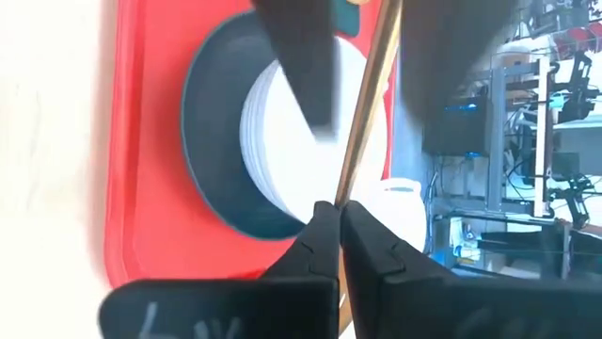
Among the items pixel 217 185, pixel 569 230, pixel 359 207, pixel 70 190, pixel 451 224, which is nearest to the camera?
pixel 359 207

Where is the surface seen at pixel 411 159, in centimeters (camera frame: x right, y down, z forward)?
(96.9, -7.8, 259.9)

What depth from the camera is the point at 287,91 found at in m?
0.197

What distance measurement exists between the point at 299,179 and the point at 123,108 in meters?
0.117

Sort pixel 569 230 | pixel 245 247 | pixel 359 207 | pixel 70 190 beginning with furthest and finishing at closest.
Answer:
pixel 569 230, pixel 245 247, pixel 70 190, pixel 359 207

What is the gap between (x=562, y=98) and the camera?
2.531 m

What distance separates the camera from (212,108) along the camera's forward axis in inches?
8.80

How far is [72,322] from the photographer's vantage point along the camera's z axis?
18.8 centimetres

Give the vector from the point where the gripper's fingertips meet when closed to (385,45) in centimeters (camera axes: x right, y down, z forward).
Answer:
(1.2, -5.1, -3.0)

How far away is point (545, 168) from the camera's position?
256.3 centimetres

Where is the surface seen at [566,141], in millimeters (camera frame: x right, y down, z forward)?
(2307, -231, 2588)

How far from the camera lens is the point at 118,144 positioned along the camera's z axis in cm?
17.9

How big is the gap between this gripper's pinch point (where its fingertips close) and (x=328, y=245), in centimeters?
3.6

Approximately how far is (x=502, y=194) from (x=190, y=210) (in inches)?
128.93

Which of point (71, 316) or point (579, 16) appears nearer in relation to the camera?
point (71, 316)

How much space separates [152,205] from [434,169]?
10.182 feet

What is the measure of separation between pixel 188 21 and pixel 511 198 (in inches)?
130.12

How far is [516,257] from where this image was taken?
2847 millimetres

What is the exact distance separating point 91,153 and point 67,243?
2.24 inches

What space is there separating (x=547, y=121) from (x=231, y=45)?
317.6 cm

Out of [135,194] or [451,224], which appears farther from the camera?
[451,224]

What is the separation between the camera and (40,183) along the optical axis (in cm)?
17.3

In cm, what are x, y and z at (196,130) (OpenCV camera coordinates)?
(-7.0, -2.6, 21.0)

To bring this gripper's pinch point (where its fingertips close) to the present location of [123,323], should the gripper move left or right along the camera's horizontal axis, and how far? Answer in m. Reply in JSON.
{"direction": "left", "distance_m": 0.031}

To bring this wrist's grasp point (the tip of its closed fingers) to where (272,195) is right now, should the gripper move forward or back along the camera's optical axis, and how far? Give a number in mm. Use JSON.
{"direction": "forward", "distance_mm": 103}

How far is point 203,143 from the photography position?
0.217m
